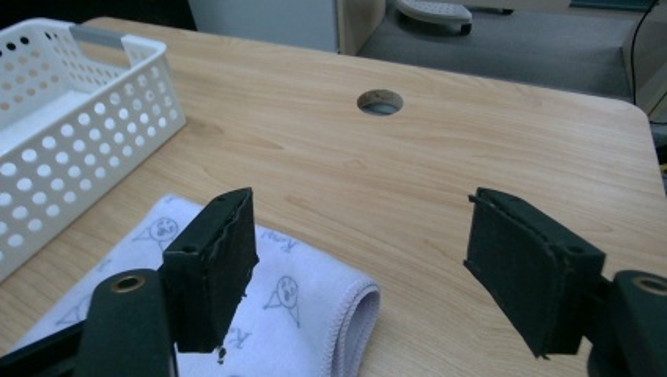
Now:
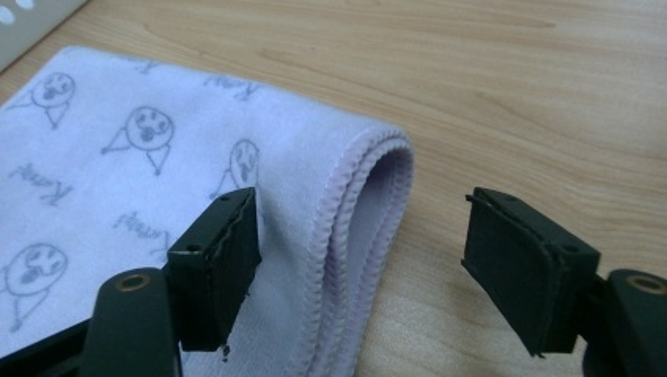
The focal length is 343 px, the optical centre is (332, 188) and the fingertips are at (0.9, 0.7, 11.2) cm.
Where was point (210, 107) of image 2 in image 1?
[265, 251]
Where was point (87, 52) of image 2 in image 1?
[183, 203]
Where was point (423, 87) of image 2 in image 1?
[391, 232]
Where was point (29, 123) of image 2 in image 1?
[148, 251]
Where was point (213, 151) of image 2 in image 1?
[266, 279]
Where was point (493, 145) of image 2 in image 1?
[431, 276]
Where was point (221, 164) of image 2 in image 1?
[271, 287]
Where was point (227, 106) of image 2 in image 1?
[276, 253]
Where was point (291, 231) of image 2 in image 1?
[316, 334]
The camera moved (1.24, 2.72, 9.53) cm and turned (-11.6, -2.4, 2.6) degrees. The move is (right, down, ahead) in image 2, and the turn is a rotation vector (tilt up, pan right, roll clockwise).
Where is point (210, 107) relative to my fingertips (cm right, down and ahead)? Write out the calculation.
Match in image 1: (265, 251)
Lens distortion: small
With the camera's turn undone = (265, 251) rotated by (11.6, 2.4, -2.6) degrees = (282, 183)
Disparity in y = 183 − 107 = 76 px
Pixels from centre = 183 − 188 = -5 px
Depth = (focal length × move down − pixels from centre × move ahead) ÷ disparity = (343 × 2.72 − (-5) × 9.53) ÷ 76 = (932.96 − (-47.65)) ÷ 76 = 980.61 ÷ 76 = 12.9 cm
Right of the camera = (x − centre x) × depth ÷ focal length = (210 − 332) × 12.9 ÷ 343 = -4.6 cm
Down from the camera = (y − centre y) × depth ÷ focal length = (107 − 188) × 12.9 ÷ 343 = -3.0 cm
From the fingertips = (right, down, depth) − fingertips = (-4.6, -3.0, 12.9) − (0.9, 0.7, 11.2) = (-5.5, -3.7, 1.7) cm
Between the fingers? no
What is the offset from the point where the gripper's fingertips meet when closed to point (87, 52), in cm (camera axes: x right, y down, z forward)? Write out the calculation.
Match in image 1: (183, 203)
Lens distortion: small
With the camera's turn undone = (183, 203) rotated by (11.6, 2.4, -2.6) degrees = (198, 140)
Disparity in x = 198 − 87 = 111 px
Pixels from centre = 198 − 332 = -134 px
Depth = (focal length × move right − pixels from centre × move ahead) ÷ disparity = (343 × 1.24 − (-134) × 9.53) ÷ 111 = (425.32 − (-1277.02)) ÷ 111 = 1702.34 ÷ 111 = 15.3 cm
Right of the camera ≈ -11.1 cm
Down from the camera ≈ -6.1 cm
From the fingertips = (right, down, depth) − fingertips = (-11.1, -6.1, 15.3) − (0.9, 0.7, 11.2) = (-12.0, -6.8, 4.1) cm
Between the fingers? no
